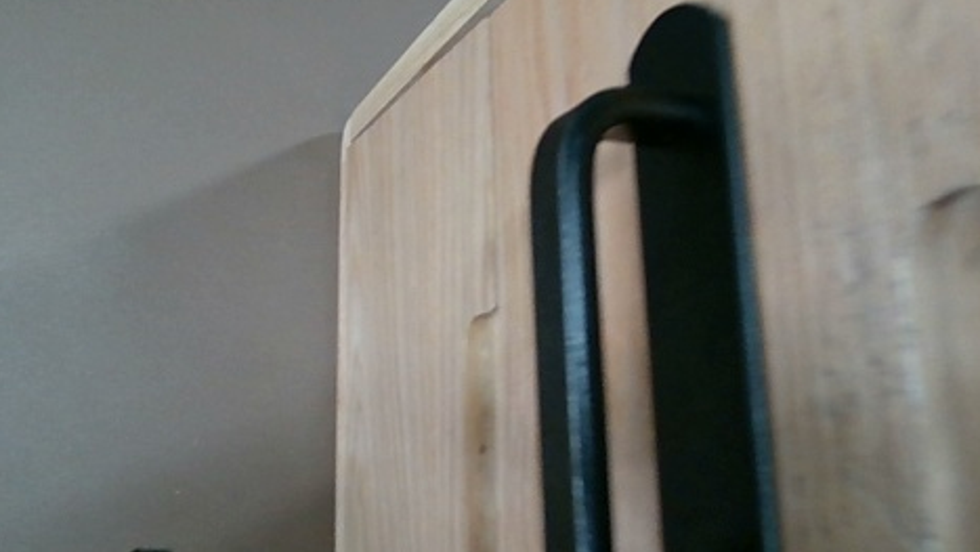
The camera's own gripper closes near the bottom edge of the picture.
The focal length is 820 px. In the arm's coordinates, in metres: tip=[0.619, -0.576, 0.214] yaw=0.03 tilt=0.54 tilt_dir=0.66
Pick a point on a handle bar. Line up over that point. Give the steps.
Handle bar: pixel (571, 443)
Where the gripper would land: (234, 453)
Offset right in the picture ≈ 0.011 m
Offset up in the picture ≈ 0.019 m
Picture right, in the arm's axes = (cos(yaw), sin(yaw)) = (cos(0.03), sin(0.03)) = (1.000, 0.030)
Picture up, in the arm's axes = (-sin(yaw), cos(yaw)) = (-0.030, 1.000)
Move = offset right · picture right + offset up · picture up = 0.011 · (1.000, 0.030) + 0.019 · (-0.030, 1.000) = (0.010, 0.019) m
Target = tip + move = (0.619, -0.576) + (0.010, 0.019) = (0.629, -0.557) m
Distance to move = √(0.010² + 0.019²) = 0.021 m
Lined up before moving (within 0.02 m)? 0.021 ≥ 0.02, so no
